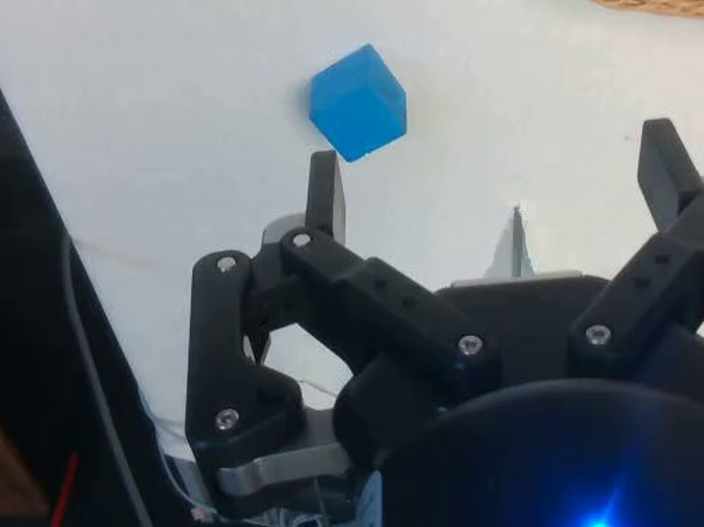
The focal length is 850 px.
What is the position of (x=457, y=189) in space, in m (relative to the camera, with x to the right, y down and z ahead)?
(0.085, -0.060, 0.685)

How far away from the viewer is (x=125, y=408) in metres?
1.214

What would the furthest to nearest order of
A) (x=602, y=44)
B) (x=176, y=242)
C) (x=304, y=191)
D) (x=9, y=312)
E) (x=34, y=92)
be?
(x=9, y=312) → (x=176, y=242) → (x=304, y=191) → (x=34, y=92) → (x=602, y=44)

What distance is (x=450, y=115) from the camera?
63.5 cm

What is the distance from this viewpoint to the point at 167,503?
1.123 m

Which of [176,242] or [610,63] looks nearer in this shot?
[610,63]

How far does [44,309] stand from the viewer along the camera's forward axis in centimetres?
142.1

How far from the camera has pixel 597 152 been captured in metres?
0.653

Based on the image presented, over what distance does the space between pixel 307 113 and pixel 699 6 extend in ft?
0.915

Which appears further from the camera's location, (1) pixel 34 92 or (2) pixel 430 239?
(2) pixel 430 239

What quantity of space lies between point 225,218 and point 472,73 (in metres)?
0.244

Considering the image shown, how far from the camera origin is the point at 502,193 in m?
0.686

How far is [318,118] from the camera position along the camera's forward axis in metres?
0.580

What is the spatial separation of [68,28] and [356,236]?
27.2 centimetres

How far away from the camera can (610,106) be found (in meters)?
0.623

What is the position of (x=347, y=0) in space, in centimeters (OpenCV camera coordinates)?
(-0.3, -17.6, 57.5)

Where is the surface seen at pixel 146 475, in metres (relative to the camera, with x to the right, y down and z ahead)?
(-0.271, 0.281, 1.147)

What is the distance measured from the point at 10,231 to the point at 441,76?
1168 mm

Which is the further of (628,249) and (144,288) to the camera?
(144,288)

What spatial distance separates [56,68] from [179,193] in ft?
0.439

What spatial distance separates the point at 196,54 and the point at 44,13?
10.2cm

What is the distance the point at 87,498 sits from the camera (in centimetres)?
115.6

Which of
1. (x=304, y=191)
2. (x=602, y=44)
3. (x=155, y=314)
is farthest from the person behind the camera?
(x=155, y=314)
